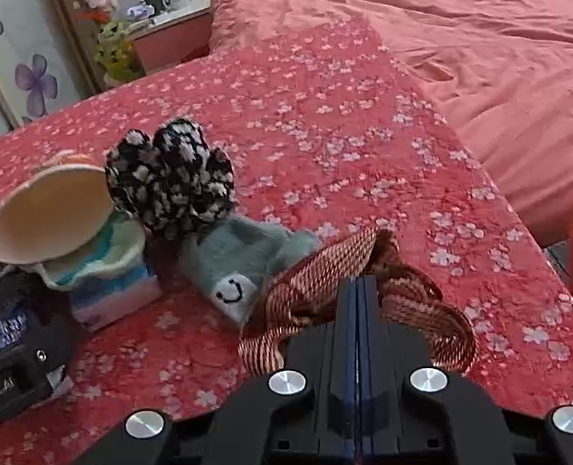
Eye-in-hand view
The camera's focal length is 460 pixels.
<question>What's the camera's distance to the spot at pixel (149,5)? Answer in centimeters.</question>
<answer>Roughly 189.0 cm from the viewpoint.</answer>
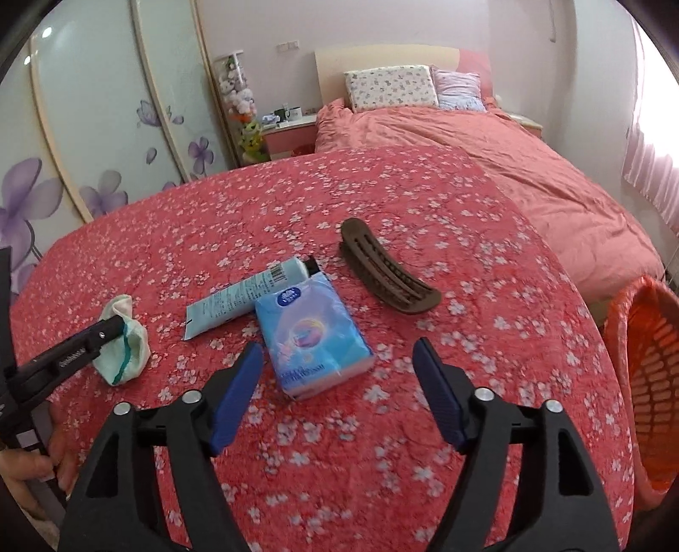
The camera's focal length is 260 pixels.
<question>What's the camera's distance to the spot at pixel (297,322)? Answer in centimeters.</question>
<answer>Roughly 14.2 cm from the viewpoint.</answer>
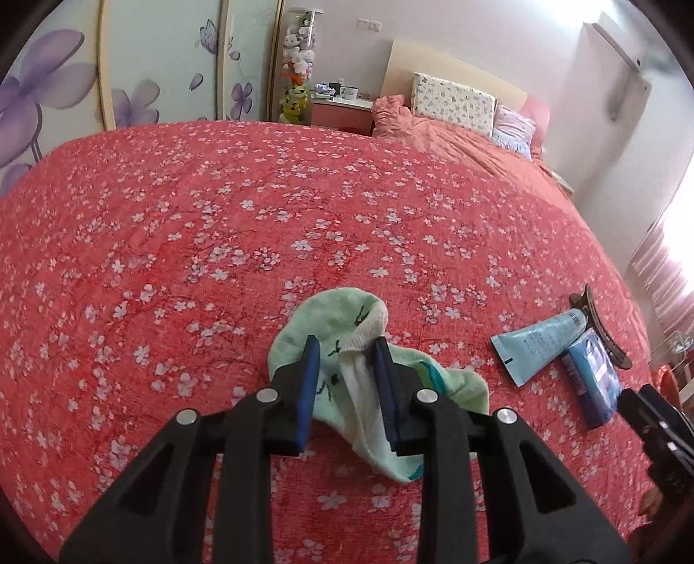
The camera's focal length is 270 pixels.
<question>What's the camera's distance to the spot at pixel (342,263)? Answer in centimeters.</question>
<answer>Roughly 16.6 cm from the viewpoint.</answer>
